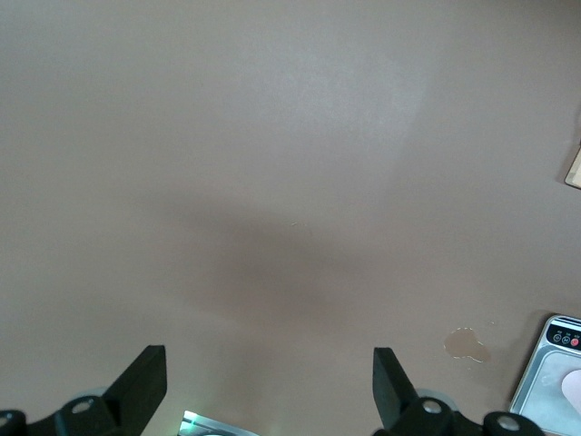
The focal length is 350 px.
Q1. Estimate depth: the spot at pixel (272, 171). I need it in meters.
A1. approximately 0.547 m

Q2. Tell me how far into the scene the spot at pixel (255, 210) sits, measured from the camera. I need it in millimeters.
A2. approximately 562 mm

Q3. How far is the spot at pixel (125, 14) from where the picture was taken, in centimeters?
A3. approximately 50.8 cm

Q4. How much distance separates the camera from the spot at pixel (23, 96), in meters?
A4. approximately 0.539 m

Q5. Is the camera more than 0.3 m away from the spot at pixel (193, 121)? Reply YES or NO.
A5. YES

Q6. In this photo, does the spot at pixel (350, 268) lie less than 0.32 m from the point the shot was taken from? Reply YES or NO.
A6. NO

